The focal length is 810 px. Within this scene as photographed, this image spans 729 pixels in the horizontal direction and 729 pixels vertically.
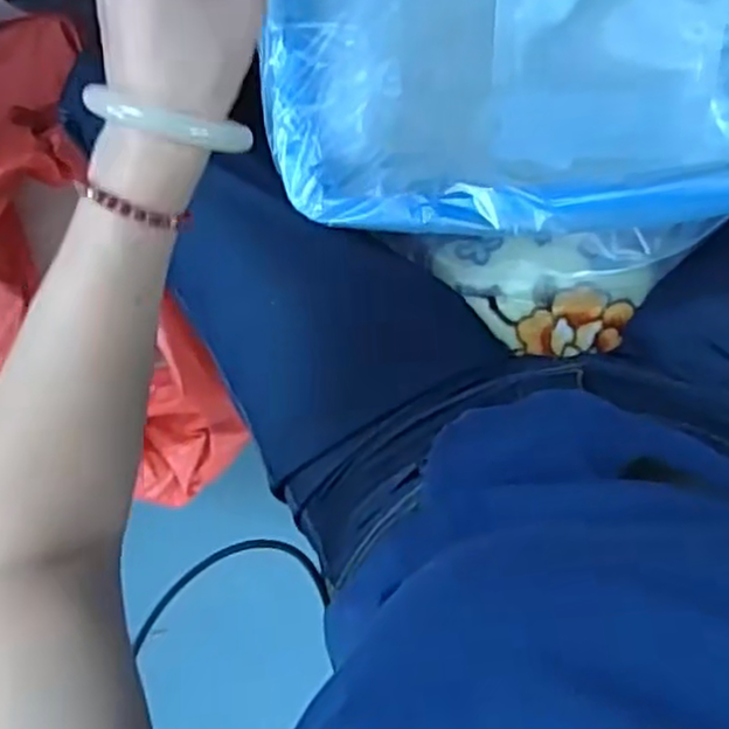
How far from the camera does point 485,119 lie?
2.097 feet

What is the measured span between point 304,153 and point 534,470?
0.866 ft

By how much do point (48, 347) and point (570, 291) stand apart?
38.4 centimetres

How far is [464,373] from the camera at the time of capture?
583mm

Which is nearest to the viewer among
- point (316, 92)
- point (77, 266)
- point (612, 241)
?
point (77, 266)

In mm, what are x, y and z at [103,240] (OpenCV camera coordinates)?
(-109, -53, 349)

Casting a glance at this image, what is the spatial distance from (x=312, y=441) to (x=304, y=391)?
0.04 m

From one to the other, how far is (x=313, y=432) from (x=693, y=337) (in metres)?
0.28

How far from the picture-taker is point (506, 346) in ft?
2.09

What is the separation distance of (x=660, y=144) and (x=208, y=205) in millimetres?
333

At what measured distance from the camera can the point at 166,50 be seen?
12.96 inches

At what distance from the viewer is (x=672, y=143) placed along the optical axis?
570 millimetres

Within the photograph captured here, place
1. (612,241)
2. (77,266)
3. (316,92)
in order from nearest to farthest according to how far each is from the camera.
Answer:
(77,266), (316,92), (612,241)

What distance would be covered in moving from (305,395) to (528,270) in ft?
0.64

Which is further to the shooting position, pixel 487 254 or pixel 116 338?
pixel 487 254

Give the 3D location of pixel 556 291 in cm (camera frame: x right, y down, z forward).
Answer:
(14.8, -5.7, 61.3)

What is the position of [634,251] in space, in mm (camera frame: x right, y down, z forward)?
(205, -85, 594)

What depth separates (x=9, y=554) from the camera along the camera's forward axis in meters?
0.36

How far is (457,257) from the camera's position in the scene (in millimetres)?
648

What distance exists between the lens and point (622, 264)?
0.60 metres

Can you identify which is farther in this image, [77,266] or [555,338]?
[555,338]

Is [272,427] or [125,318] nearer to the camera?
[125,318]

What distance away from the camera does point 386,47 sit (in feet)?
1.90
